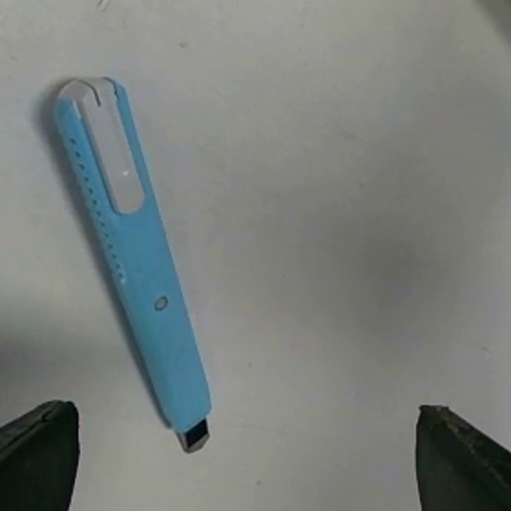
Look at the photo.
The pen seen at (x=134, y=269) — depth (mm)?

Roughly 199 millimeters.

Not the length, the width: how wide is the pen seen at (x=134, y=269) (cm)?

About 1.9 centimeters.

